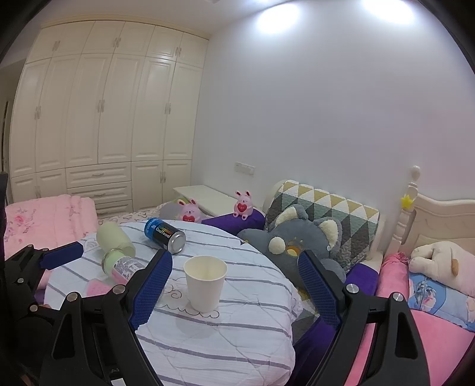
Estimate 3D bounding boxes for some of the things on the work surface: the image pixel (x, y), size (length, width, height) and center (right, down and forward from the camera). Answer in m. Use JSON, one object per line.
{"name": "white paper cup", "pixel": [205, 275], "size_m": [0.070, 0.069, 0.084], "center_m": [-0.056, 0.159, 0.288]}

